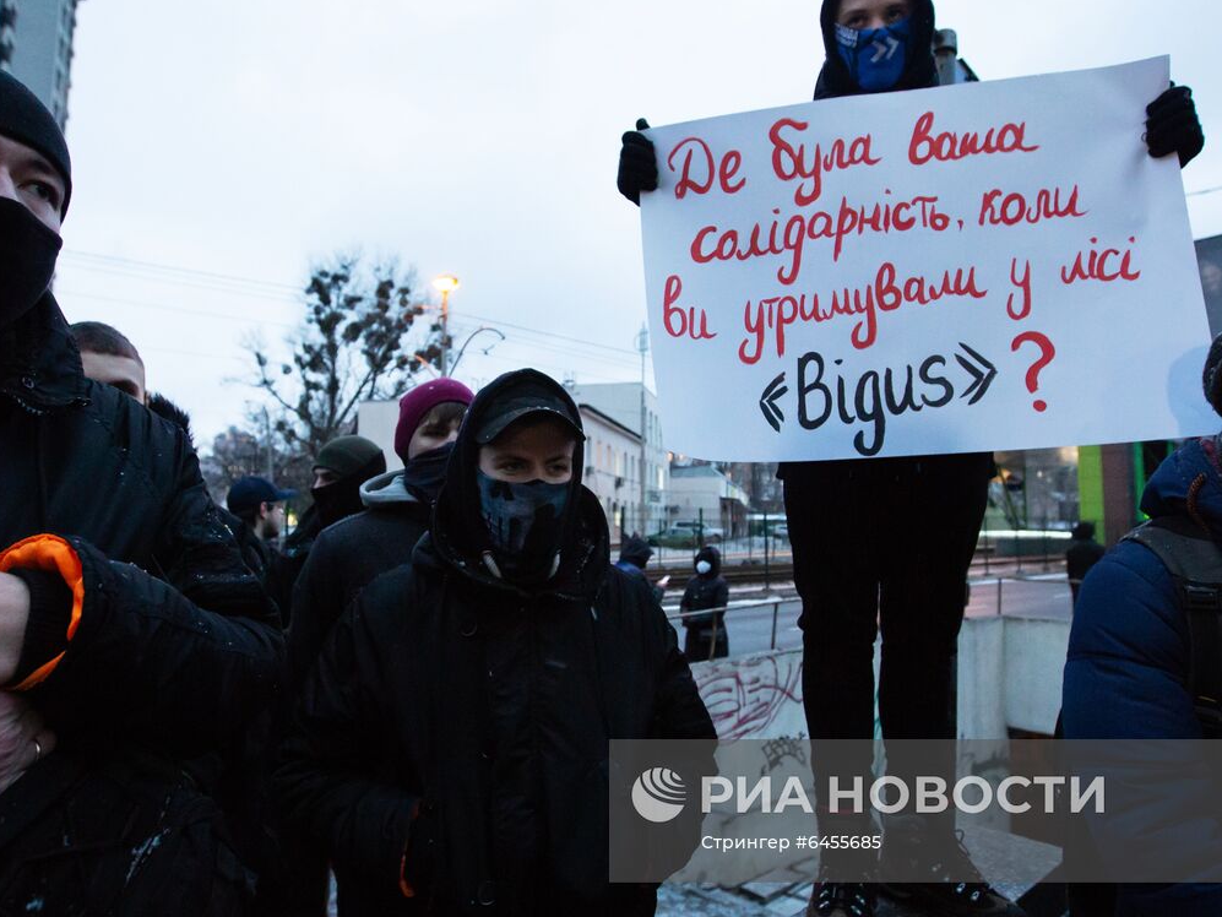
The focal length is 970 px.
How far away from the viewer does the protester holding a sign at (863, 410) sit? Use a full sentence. The z-distance from the camera to the protester holding a sign at (863, 410) is 1.51 m.
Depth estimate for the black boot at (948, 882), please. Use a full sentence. Seen from the camera, the black boot at (948, 882) lies at a depth of 1.51 m.
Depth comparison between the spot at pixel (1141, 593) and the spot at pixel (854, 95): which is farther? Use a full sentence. Of the spot at pixel (1141, 593) and the spot at pixel (854, 95), the more remote from the camera is the spot at pixel (854, 95).
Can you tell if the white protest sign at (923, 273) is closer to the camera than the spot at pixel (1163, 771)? No
